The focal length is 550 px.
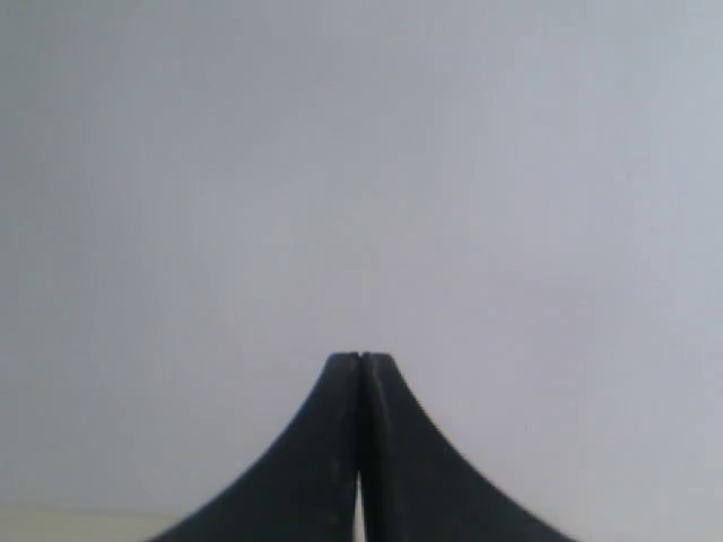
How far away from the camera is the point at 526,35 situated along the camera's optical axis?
0.52m

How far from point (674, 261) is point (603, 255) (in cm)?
7.2

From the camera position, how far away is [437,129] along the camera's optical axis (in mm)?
541

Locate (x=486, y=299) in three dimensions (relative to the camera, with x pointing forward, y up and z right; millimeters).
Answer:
(578, -56, 132)

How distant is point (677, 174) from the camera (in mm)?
550

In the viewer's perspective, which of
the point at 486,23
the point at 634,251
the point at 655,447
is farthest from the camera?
the point at 655,447

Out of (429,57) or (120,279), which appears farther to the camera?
(120,279)

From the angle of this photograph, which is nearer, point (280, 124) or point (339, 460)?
point (339, 460)

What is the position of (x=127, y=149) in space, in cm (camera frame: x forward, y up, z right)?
(54.6, 9.4, -22.7)

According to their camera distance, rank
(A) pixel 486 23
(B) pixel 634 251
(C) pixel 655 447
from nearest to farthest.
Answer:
1. (A) pixel 486 23
2. (B) pixel 634 251
3. (C) pixel 655 447

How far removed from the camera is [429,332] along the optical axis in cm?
58.6

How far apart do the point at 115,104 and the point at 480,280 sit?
399 millimetres

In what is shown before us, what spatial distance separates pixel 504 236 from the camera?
0.56 meters

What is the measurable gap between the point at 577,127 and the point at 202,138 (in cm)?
36.4

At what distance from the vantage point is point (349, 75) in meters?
0.53

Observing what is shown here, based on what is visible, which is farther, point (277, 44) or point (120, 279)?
point (120, 279)

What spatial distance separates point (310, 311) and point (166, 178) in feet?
0.64

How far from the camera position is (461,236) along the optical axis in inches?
22.18

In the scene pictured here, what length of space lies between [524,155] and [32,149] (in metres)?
0.48

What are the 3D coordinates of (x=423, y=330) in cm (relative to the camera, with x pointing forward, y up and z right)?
(58.5, -8.9, 6.7)

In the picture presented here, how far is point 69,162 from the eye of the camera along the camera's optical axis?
54.9cm

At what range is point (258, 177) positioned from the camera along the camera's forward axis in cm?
55.1

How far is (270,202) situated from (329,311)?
12.8cm
